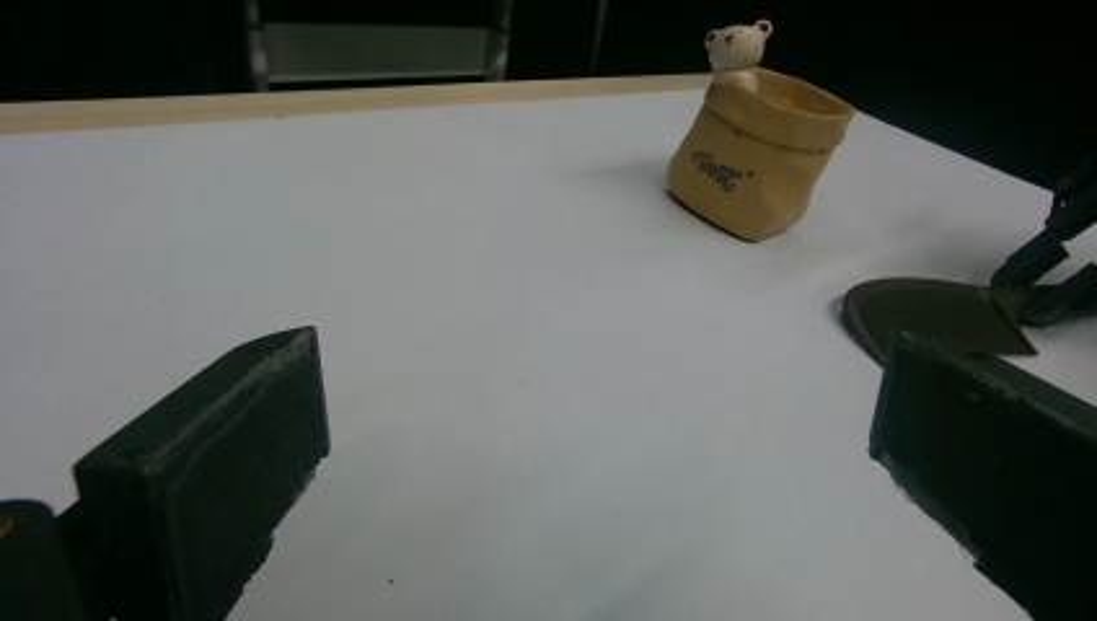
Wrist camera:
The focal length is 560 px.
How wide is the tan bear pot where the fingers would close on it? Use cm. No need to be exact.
7
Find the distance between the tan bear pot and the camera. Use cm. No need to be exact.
30
